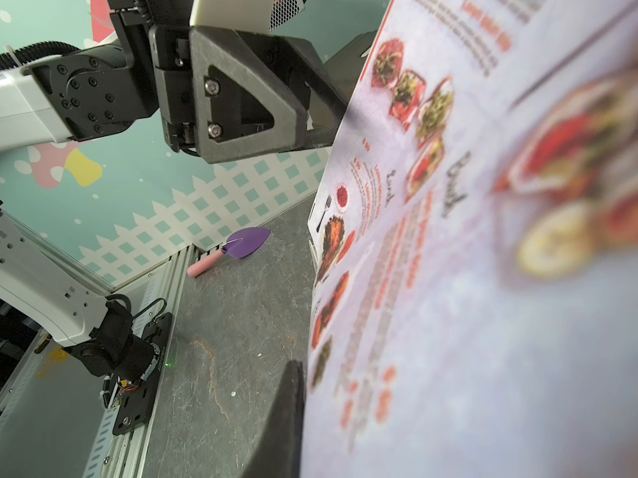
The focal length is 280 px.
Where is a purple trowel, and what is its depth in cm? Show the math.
Location: (244, 240)
Edge pixels: (187, 273), (267, 229)
Span in pixels = sqrt((267 - 187)^2 + (273 - 229)^2) = 91 px
Real span: about 21.4 cm
Distance from the camera = focal length * real span / span in pixels = 280 * 21.4 / 91 = 65.8 cm
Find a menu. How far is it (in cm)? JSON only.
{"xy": [506, 216], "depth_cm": 5.1}
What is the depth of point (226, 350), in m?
0.471
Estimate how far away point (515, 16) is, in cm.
6.4
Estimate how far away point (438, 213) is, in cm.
6.8
